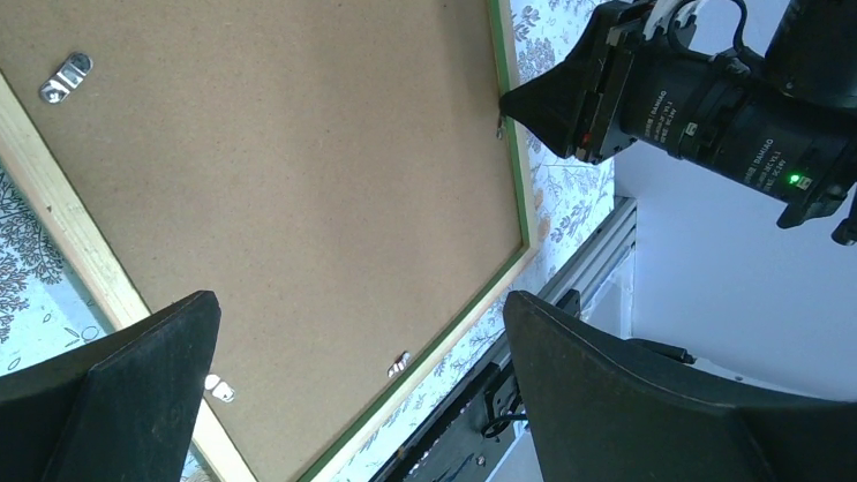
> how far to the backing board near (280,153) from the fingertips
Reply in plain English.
My estimate: 0.135 m.
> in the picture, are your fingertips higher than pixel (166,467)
Yes.
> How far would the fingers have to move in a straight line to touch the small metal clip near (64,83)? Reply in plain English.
0.149 m.
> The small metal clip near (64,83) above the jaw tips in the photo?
Yes.
